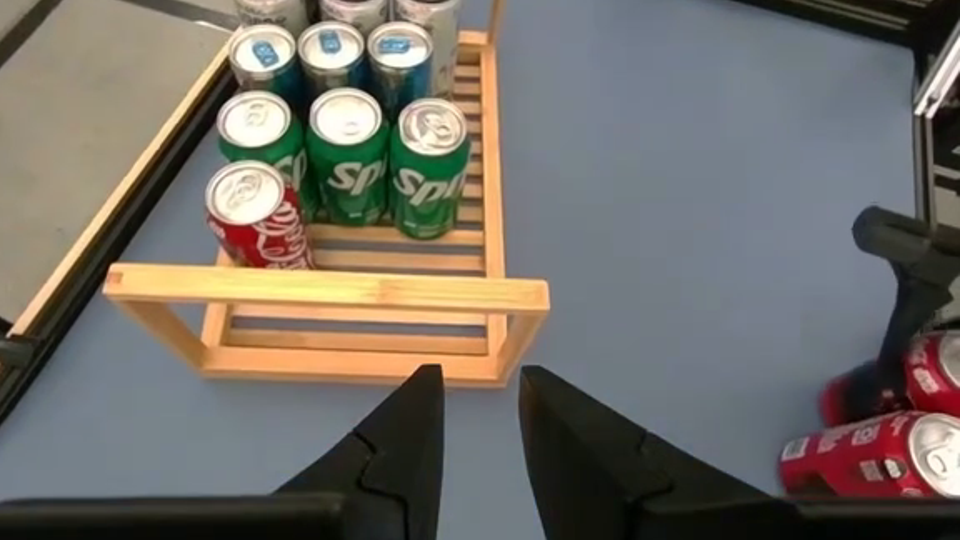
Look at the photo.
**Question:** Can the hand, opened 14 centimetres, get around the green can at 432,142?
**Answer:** yes

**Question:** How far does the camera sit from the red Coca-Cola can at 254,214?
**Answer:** Maybe 37.6 centimetres.

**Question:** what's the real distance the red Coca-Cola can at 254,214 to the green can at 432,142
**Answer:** That's roughly 14.1 centimetres.

